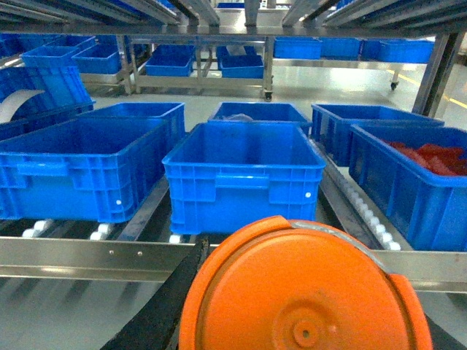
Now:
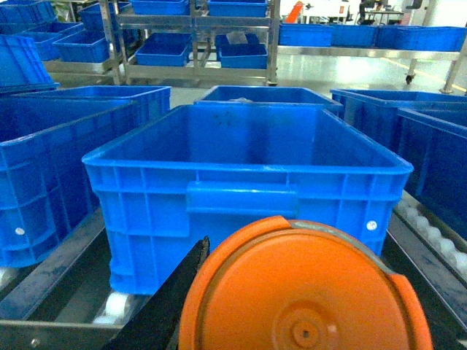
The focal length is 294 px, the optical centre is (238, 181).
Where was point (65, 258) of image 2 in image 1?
[143, 217]
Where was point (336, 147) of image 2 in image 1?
[301, 153]
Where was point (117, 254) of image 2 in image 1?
[176, 212]
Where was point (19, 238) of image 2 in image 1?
[117, 206]
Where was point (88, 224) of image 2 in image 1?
[149, 200]
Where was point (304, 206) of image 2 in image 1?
[273, 185]
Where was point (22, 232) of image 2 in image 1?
[120, 202]
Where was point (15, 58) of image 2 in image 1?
[67, 84]
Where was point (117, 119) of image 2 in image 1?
[157, 134]
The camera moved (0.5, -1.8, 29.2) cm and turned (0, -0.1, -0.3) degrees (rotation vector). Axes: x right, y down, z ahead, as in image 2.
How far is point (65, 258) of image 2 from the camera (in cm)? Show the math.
Same point in image 1: (143, 217)
Lens distortion: small
With the camera's turn undone = (143, 217) rotated by (0, 0.1, 0.3) degrees = (143, 216)
Disparity in x = 143 − 65 = 78 px
Pixels from centre = 143 − 238 = -95 px
Depth = (focal length × move right − pixels from centre × move ahead) / disparity = (294 × 0.5 − (-95) × 29.2) / 78 = (147 − (-2774)) / 78 = 2921 / 78 = 37.4 cm
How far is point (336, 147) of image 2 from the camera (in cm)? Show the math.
Same point in image 1: (301, 153)
Lens distortion: small
With the camera's turn undone = (301, 153) rotated by (0, 0.1, 0.3) degrees = (302, 153)
Disparity in x = 302 − 336 = -34 px
Pixels from centre = 302 − 238 = 64 px
Depth = (focal length × move right − pixels from centre × move ahead) / disparity = (294 × 0.5 − 64 × 29.2) / (-34) = (147 − 1868.8) / (-34) = -1721.8 / (-34) = 50.6 cm
